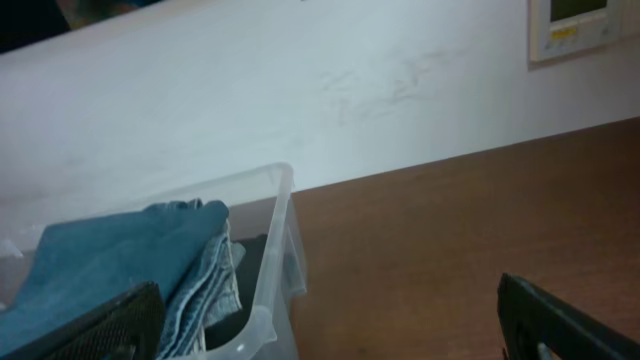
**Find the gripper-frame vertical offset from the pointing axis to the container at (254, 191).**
down: 0.116 m

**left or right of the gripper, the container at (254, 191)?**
left

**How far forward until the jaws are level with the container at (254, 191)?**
0.299 m

